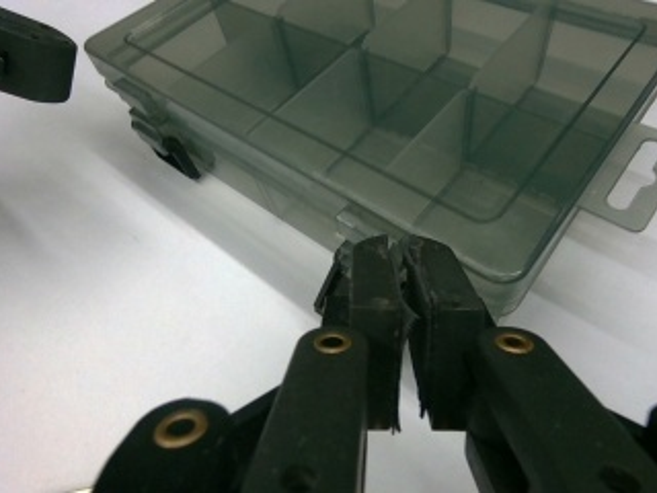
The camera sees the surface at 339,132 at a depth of 0.19 meters.
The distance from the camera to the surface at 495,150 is 0.16 meters.
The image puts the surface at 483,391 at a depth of 0.06 meters.
